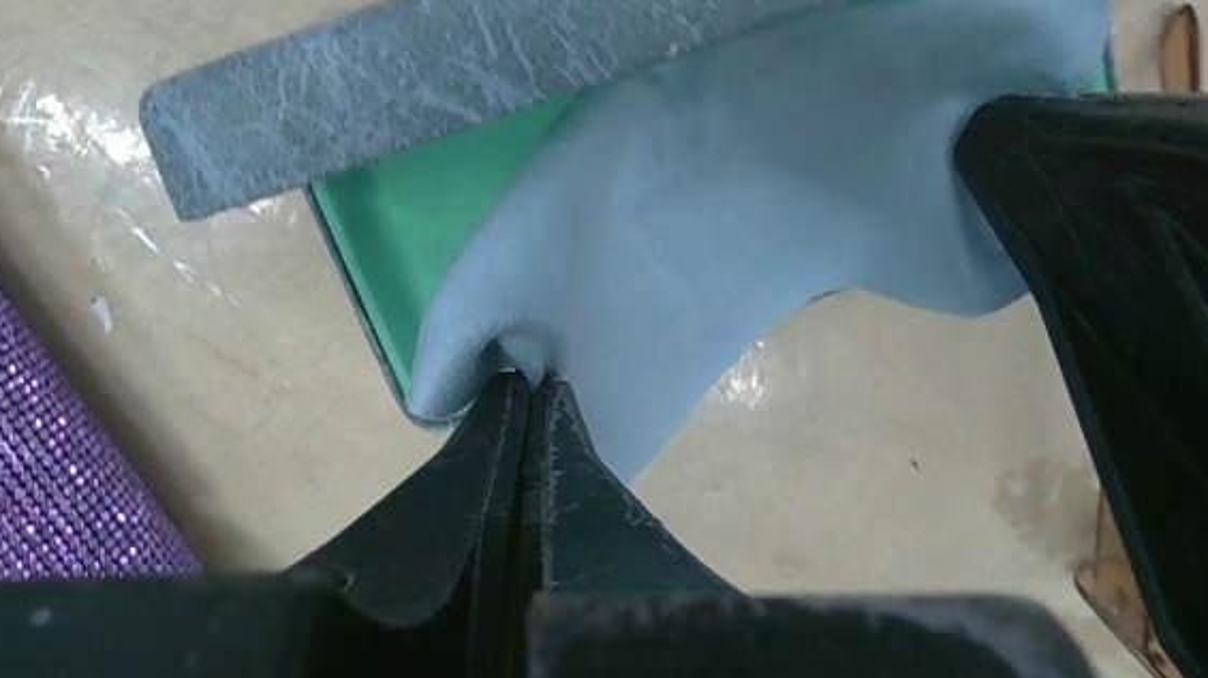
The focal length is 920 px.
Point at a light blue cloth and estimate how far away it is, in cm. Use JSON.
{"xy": [738, 187], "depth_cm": 15.9}
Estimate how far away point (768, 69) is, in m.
0.149
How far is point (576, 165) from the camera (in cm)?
14.8
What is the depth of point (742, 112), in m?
0.154
